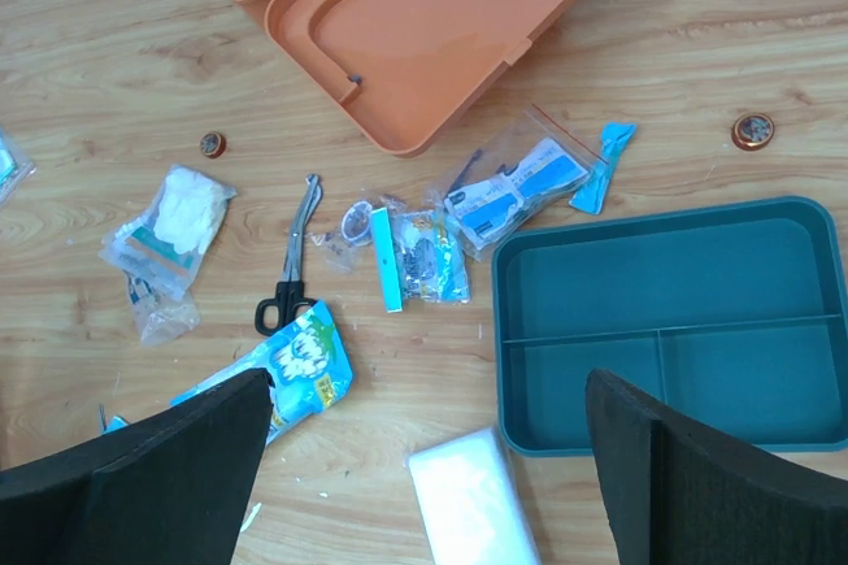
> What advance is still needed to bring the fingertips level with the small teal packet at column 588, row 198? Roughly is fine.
25 centimetres
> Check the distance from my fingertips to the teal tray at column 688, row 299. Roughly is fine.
29 centimetres
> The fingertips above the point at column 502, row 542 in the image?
yes
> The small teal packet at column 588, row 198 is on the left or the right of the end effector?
right
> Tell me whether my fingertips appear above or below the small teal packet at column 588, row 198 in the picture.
below
